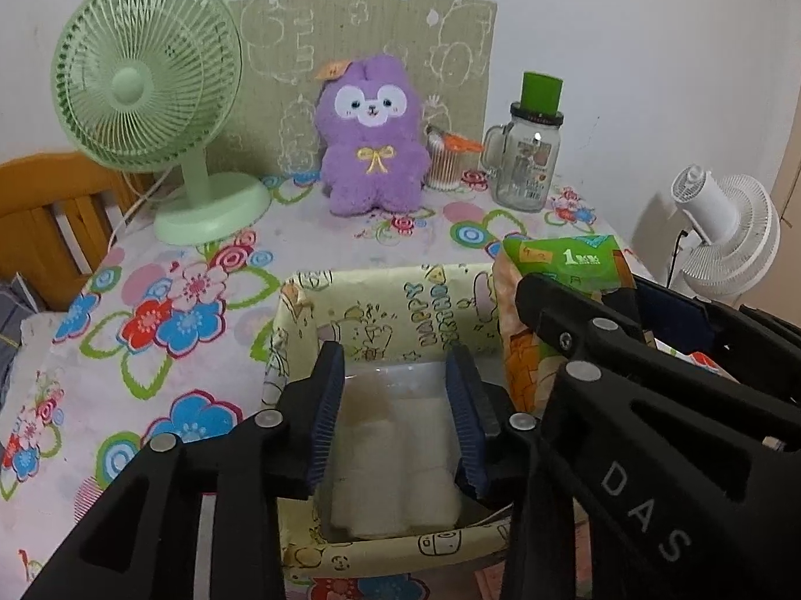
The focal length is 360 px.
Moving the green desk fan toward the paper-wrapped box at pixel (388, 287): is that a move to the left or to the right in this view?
Right
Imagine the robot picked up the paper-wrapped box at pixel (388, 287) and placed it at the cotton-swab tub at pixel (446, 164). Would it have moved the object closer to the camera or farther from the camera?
Farther
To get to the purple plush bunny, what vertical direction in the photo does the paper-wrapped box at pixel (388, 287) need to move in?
Up
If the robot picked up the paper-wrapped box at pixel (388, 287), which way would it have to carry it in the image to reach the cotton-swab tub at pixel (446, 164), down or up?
Up
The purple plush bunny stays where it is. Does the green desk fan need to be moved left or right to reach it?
Right
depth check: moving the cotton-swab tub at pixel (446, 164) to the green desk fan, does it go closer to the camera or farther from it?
Closer
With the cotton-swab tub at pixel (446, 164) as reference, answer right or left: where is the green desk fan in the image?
Left
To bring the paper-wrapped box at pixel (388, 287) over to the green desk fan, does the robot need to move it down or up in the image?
Up
